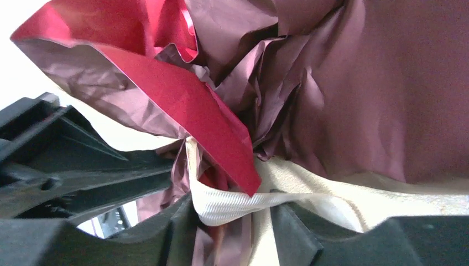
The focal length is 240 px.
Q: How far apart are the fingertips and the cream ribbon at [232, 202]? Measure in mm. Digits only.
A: 42
